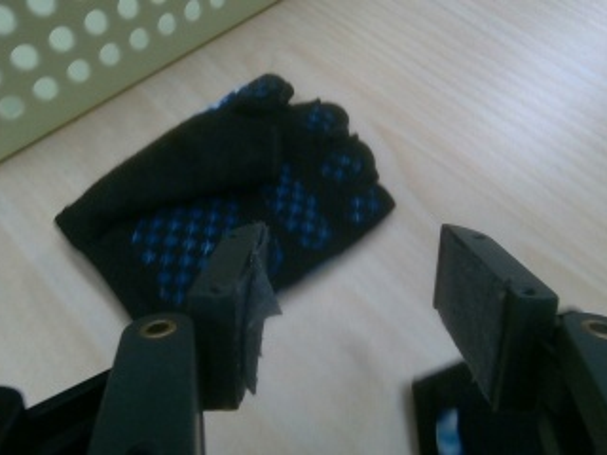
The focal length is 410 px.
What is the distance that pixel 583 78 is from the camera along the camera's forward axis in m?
0.22

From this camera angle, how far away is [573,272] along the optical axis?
6.55 inches

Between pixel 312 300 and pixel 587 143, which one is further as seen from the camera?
pixel 587 143

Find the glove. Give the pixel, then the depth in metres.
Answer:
(238, 190), 0.164 metres

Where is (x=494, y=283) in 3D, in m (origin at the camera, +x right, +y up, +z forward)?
(0.034, -0.010, 0.073)

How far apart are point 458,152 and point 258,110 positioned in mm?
94

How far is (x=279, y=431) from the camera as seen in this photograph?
0.445 ft

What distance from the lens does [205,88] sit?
0.20m

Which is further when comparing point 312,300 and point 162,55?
point 162,55

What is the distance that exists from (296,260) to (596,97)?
18.8cm

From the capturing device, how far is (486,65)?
0.22 meters

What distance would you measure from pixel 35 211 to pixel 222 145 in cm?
8.2

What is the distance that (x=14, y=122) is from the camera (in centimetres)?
16.9

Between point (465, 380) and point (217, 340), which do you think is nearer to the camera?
point (217, 340)

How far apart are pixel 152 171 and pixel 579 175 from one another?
190 mm

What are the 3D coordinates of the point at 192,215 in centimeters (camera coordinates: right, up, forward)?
(-4.2, 0.5, 15.7)

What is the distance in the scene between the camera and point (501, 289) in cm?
7.0

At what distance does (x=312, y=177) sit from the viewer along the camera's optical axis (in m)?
0.17
